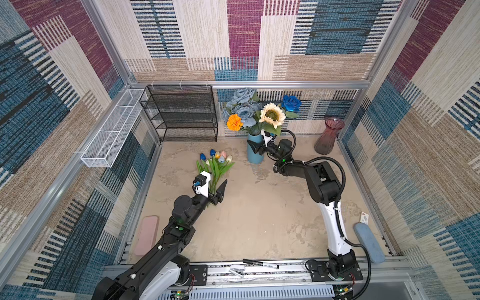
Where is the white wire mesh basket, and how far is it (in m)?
(103, 149), 0.718 m
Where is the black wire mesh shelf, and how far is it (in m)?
(178, 112), 1.122 m
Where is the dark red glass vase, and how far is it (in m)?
(325, 144), 1.081 m
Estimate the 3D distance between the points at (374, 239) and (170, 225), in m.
0.838
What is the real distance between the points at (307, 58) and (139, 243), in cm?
112.5
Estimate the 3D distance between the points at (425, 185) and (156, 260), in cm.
93.5
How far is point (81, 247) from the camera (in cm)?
66.2
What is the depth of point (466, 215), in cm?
56.8
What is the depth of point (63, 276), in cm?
59.2
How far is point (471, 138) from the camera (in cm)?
55.1
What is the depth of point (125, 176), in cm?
92.2
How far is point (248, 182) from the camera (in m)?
1.037
